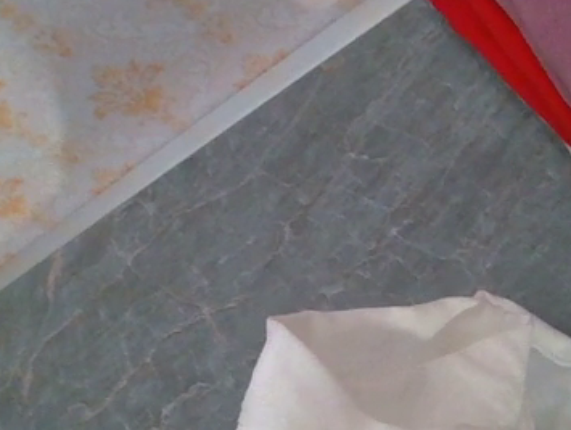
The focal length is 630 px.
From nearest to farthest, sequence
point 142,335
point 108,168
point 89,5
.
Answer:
1. point 89,5
2. point 142,335
3. point 108,168

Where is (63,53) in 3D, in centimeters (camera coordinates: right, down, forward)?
(-13.0, -9.3, 37.8)

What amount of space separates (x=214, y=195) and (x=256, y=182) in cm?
3.2

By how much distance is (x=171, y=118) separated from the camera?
0.44m

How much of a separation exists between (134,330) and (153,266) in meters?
0.04

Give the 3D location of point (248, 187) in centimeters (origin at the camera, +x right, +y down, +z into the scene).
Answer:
(-2.2, -1.6, 37.5)

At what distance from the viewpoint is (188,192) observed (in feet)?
1.32

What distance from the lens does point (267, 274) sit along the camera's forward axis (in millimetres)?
346

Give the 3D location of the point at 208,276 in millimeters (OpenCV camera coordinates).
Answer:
(-45, 36, 370)

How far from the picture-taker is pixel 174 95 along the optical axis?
42.5cm

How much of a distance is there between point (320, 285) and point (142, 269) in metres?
0.14

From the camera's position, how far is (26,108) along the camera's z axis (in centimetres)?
40.3

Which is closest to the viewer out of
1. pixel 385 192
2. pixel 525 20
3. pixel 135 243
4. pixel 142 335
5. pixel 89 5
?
pixel 525 20

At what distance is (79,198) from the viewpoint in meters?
0.49

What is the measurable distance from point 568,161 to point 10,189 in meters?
0.37

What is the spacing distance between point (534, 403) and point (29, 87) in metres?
0.33

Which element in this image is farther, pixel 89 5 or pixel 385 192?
pixel 89 5

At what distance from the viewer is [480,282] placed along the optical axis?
27.7 centimetres

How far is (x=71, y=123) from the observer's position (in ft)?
1.39

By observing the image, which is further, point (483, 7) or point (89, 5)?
point (89, 5)

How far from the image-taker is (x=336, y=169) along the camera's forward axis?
34.3cm

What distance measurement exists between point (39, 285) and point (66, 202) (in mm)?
67

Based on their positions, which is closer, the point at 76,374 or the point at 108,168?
the point at 76,374
